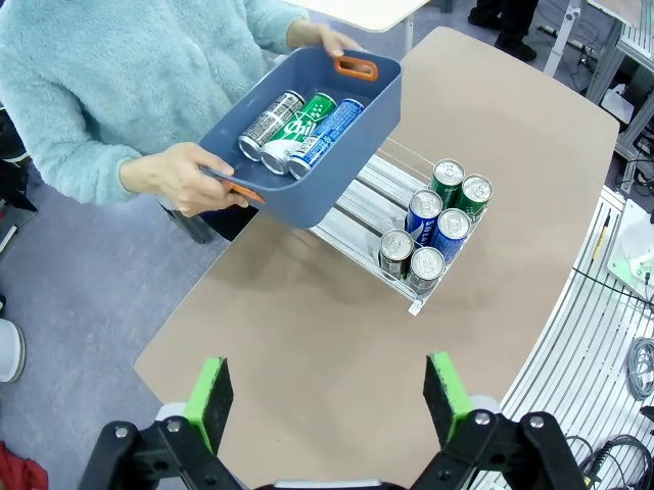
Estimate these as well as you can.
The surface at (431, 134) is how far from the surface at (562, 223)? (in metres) 0.344 m
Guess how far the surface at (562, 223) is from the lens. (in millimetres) 658 mm
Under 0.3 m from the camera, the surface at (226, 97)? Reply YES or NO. NO
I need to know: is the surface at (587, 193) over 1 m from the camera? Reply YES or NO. NO
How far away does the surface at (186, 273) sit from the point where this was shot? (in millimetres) 1688 mm
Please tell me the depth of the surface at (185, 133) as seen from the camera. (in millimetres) 614 mm
